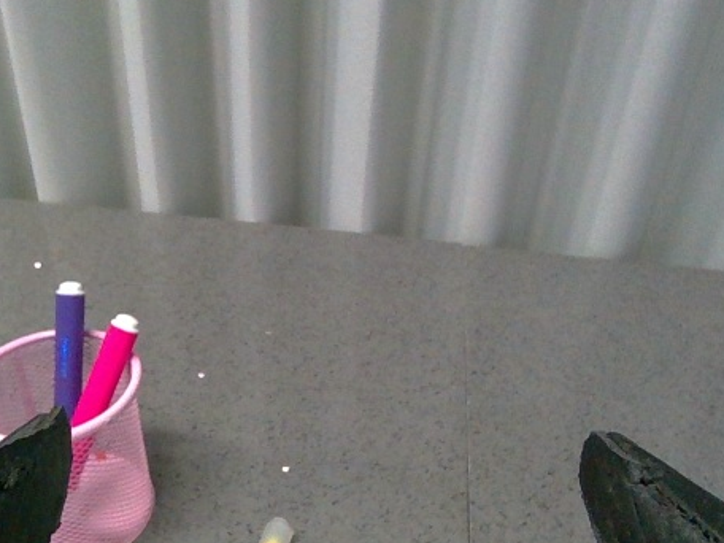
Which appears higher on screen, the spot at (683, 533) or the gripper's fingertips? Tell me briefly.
In the camera image, the gripper's fingertips appear higher than the spot at (683, 533).
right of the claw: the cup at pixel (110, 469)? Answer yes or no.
no
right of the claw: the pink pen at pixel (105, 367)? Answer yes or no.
no
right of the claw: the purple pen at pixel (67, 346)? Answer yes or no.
no
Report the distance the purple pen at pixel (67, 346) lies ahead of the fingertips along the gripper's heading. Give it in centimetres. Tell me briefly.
Close to 19.9 cm.
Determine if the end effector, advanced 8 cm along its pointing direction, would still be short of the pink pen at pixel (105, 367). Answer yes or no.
yes
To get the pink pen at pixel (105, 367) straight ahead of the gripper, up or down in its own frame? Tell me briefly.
It's down in the gripper's frame.
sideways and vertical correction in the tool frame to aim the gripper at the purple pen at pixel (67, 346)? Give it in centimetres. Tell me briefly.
Move the gripper 11.8 cm left and 11.7 cm down.
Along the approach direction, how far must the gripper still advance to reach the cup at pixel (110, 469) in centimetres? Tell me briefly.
Close to 15.1 cm.
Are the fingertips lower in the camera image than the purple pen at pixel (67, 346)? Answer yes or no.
Yes.
